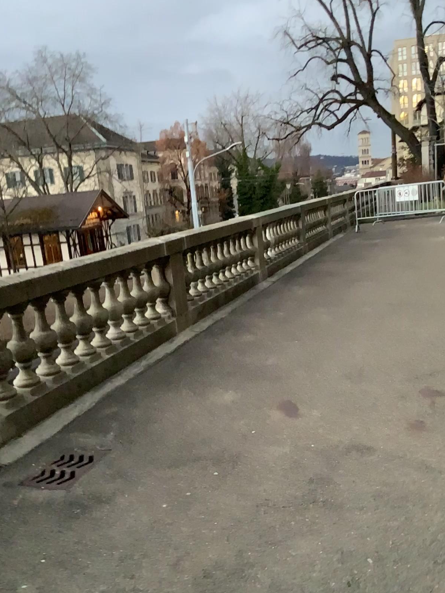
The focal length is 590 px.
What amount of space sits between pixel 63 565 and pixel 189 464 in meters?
0.98

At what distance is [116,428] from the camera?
4.12m

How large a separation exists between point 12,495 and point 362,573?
2048 millimetres

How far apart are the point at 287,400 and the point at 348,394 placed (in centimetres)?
44

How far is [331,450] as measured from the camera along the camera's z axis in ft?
10.9

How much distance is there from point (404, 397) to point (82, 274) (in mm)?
2756

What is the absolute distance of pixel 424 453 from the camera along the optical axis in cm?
313

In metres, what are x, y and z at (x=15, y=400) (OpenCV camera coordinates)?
(-1.48, 0.74, 4.24)

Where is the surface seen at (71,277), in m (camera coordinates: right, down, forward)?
(-1.25, -0.16, 4.91)

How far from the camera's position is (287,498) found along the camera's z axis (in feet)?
9.37

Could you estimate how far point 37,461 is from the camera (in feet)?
12.4

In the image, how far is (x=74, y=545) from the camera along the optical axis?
2721mm

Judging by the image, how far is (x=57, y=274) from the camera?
4.79m

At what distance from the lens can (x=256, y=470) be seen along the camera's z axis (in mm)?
3213

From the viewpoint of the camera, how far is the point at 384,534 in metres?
2.46

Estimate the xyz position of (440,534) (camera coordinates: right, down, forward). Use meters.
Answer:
(0.90, 0.98, 2.41)
